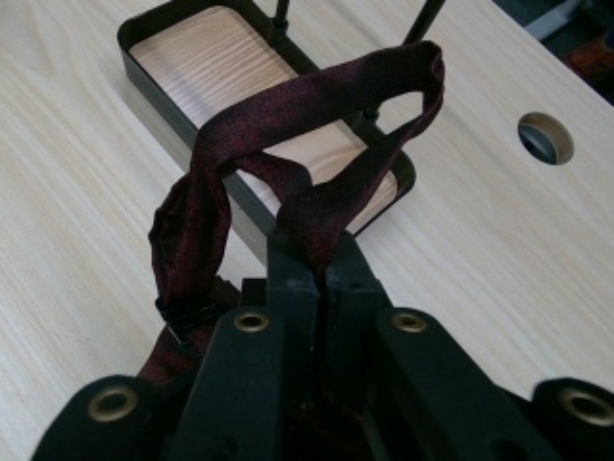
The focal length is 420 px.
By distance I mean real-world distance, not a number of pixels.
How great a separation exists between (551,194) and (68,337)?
34.5 centimetres

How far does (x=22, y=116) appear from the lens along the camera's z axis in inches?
9.87

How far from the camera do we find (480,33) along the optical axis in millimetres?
380

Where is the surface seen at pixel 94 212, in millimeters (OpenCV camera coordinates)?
(-128, -11, 241)

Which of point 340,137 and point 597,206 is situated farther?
point 597,206

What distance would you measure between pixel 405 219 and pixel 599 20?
1.591m

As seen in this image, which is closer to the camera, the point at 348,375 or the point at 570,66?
the point at 348,375

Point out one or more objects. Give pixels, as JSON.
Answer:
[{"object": "dark red strap", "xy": [248, 164]}]

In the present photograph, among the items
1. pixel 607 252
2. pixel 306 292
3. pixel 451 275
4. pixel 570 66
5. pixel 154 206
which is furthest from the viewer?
pixel 570 66

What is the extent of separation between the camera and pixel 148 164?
0.856 ft

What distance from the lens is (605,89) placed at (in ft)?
3.625

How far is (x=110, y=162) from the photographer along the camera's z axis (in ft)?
0.835

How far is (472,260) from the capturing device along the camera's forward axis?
294 mm

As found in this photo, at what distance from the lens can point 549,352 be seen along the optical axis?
0.930 feet

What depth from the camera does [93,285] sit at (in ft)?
0.744

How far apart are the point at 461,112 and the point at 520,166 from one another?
0.201 ft

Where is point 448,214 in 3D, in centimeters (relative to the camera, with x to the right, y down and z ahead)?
(9.8, -1.1, 30.3)

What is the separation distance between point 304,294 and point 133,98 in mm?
249
